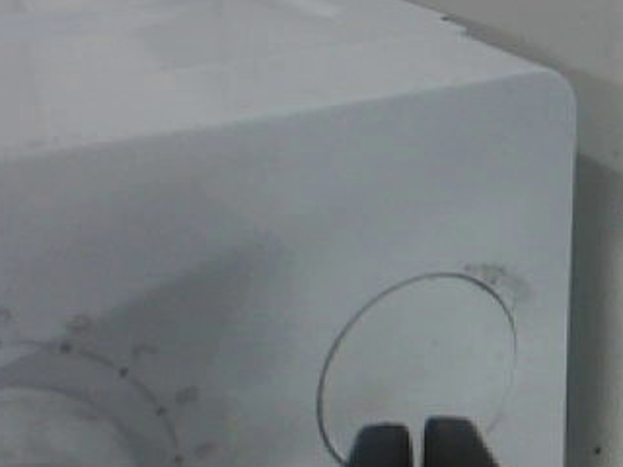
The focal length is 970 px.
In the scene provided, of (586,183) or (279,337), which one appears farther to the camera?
(586,183)

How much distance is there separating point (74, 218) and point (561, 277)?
78 mm

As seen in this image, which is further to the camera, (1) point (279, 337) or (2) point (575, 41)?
(2) point (575, 41)

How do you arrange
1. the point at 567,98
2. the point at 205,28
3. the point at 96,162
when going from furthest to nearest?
1. the point at 205,28
2. the point at 567,98
3. the point at 96,162

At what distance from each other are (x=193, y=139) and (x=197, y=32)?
6.2 centimetres

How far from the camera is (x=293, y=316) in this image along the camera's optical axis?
13.8 centimetres

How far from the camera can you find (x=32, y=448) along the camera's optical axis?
0.12 m

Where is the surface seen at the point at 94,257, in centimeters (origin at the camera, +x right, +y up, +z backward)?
(-2.7, -0.3, -12.4)

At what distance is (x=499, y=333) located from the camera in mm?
155

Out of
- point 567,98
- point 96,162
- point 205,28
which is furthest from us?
point 205,28

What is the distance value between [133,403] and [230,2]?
107 mm

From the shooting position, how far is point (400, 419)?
15.2 centimetres

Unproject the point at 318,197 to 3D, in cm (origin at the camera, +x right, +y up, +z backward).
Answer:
(0.1, 0.5, -13.5)

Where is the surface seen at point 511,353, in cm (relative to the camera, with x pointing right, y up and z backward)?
(3.3, -2.0, -15.7)

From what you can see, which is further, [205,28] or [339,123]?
[205,28]

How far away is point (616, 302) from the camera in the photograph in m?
0.18

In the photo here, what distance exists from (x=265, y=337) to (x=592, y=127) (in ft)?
0.24

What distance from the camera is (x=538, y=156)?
148 mm

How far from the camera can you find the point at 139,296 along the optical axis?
0.419ft

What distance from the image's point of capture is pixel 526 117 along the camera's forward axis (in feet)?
0.48

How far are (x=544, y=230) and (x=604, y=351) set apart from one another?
0.136 ft

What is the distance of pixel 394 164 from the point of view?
13.8 cm

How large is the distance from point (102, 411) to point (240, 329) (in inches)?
0.82
